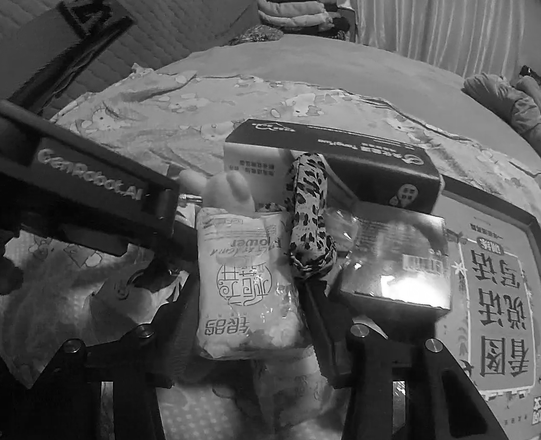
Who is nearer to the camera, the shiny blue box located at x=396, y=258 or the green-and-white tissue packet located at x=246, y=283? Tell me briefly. Closer: the green-and-white tissue packet
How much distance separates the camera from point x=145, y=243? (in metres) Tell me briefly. 0.101 m or so.
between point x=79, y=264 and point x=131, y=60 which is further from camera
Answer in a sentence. That's point x=131, y=60.
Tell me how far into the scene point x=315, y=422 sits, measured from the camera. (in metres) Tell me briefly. Close to 0.121 m.
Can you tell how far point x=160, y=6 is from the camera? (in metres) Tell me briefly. Estimated at 0.626 m.
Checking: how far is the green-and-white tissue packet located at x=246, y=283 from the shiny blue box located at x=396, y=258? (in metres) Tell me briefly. Around 0.093 m, point to point.
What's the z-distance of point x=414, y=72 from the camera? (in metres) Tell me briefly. 0.864 m from the camera.
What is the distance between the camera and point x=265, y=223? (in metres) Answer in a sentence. The depth is 0.128 m.
